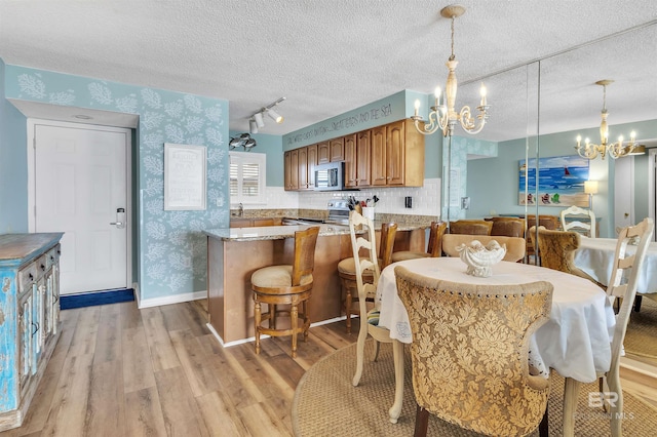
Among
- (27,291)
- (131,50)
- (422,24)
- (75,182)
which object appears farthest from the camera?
(75,182)

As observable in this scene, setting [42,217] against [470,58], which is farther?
[42,217]

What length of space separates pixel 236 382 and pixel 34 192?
3.57 metres

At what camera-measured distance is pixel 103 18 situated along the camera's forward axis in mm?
2449

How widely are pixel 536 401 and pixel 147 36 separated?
3.34 m

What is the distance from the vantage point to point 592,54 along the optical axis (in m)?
2.85

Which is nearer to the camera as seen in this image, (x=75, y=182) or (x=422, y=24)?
(x=422, y=24)

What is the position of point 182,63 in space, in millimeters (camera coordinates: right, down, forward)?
(-1363, -1449, 3227)

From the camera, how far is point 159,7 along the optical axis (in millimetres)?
2318

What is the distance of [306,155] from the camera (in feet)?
20.3

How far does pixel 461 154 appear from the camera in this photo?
4.01 meters

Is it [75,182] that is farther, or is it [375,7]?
[75,182]

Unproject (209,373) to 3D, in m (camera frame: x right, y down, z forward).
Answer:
(-0.82, 1.07, 2.38)

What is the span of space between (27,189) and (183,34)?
9.14 feet

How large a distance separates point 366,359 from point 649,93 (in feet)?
9.71

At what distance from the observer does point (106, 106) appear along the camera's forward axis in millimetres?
3699

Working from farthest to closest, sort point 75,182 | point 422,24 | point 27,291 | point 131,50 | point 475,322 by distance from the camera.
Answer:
point 75,182 → point 131,50 → point 422,24 → point 27,291 → point 475,322

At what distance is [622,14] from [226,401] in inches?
143

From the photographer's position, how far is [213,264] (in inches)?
125

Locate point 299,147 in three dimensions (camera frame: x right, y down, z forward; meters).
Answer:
(-0.54, -1.32, 6.39)

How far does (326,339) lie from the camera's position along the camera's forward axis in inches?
118

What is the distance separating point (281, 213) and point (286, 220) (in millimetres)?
336

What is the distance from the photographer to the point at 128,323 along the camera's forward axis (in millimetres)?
3385
